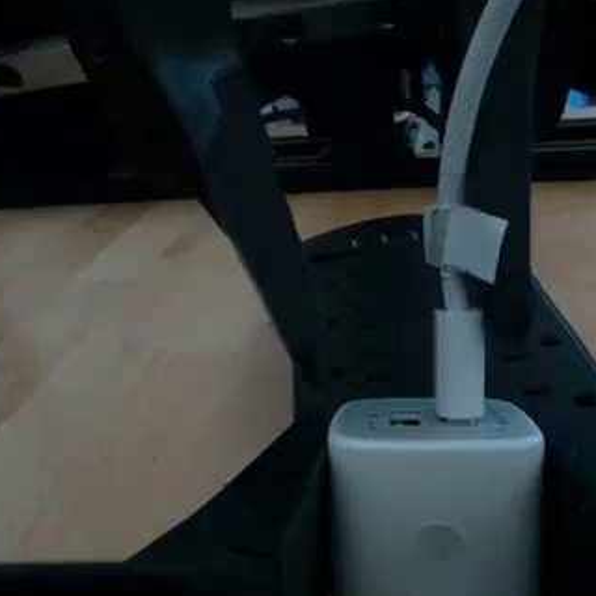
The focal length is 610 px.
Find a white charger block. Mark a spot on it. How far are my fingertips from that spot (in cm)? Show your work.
Where the fingertips would meet: pixel (426, 437), depth ≈ 10.9 cm
White charger block: pixel (438, 481), depth ≈ 8.2 cm
Ahead = object depth − fingertip depth = 8.2 − 10.9 = -2.7 cm
Right of the fingertips ≈ -0.1 cm
Down from the fingertips ≈ 0.1 cm
Straight-line distance = √(ahead² + right² + down²) = √((-2.7)² + (-0.1)² + 0.1²) = 2.7 cm
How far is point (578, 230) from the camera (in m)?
0.292
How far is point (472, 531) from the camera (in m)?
0.082
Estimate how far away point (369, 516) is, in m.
0.082
